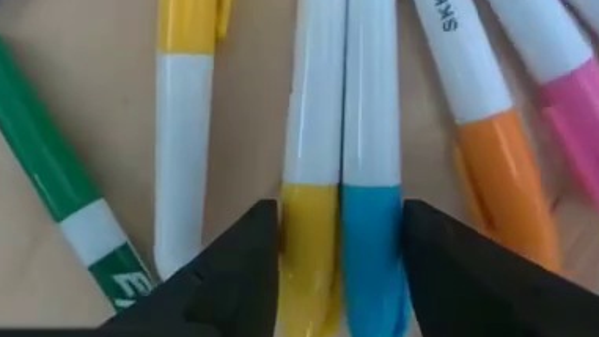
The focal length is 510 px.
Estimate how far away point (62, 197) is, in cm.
11.2
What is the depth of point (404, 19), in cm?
11.3
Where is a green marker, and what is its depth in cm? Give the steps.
Pixel: (44, 172)
Opposite edges: (30, 179), (74, 151)
Size in pixels = √((74 - 30)² + (179 - 151)²) = 52 px
Real size ≈ 1.1 cm
Depth = focal length · real size / size in pixels = 510 · 1.1 / 52 = 10.8 cm
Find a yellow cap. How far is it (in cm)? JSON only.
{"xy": [310, 276], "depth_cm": 10.4}
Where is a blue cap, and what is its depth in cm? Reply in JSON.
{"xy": [371, 292], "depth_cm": 10.1}
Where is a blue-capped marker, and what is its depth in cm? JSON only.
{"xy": [371, 126], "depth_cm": 10.3}
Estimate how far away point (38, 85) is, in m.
0.119
